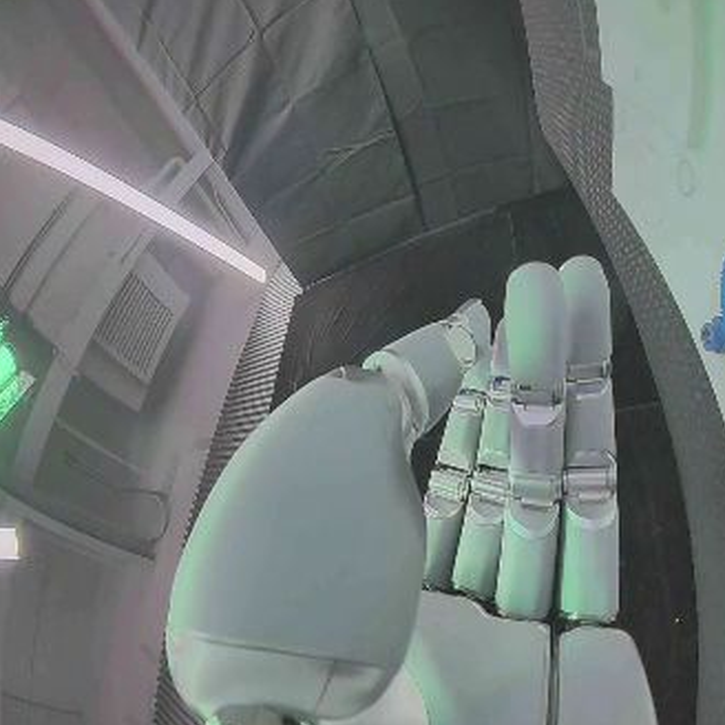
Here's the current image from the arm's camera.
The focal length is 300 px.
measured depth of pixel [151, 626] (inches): 42.2
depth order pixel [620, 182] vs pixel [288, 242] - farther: pixel [288, 242]
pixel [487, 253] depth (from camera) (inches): 38.7
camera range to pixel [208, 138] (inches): 42.7
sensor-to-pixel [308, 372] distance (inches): 47.5
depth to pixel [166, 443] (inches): 57.8
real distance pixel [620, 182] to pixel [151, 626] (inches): 79.2
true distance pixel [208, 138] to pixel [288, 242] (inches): 20.8
